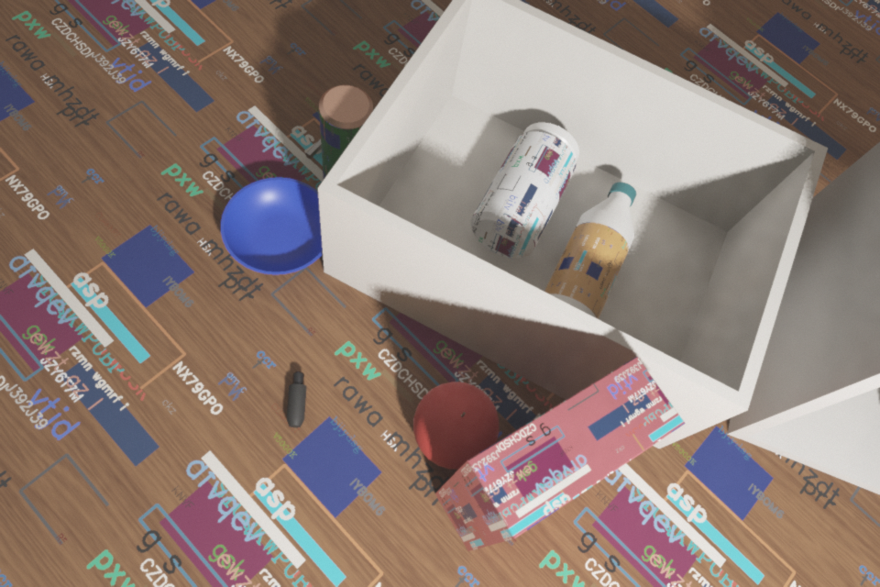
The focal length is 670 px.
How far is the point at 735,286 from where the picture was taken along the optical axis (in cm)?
68.7

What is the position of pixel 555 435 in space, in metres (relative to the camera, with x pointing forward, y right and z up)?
(0.491, 0.084, -0.103)

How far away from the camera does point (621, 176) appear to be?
821 mm

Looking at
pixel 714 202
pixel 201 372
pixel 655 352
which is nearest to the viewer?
pixel 655 352

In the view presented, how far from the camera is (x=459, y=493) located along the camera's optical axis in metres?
0.551

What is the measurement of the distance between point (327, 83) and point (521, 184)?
0.292 metres

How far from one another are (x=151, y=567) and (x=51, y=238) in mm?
355

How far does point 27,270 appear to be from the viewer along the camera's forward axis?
69.0 cm

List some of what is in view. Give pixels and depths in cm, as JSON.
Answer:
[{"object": "bottle", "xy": [595, 252], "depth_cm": 70.6}, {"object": "box", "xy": [557, 457], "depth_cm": 48.5}]

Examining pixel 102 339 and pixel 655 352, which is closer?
pixel 655 352

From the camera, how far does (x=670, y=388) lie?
576 mm

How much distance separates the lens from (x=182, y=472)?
2.072 ft

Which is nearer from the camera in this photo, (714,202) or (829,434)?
(829,434)

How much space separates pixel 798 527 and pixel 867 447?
120 millimetres

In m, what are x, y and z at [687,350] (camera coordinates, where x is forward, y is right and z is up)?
(0.732, 0.270, -0.062)

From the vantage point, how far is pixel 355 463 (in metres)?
0.655

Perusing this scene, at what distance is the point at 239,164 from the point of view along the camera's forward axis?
77.0cm

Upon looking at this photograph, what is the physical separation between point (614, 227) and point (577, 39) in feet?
0.645
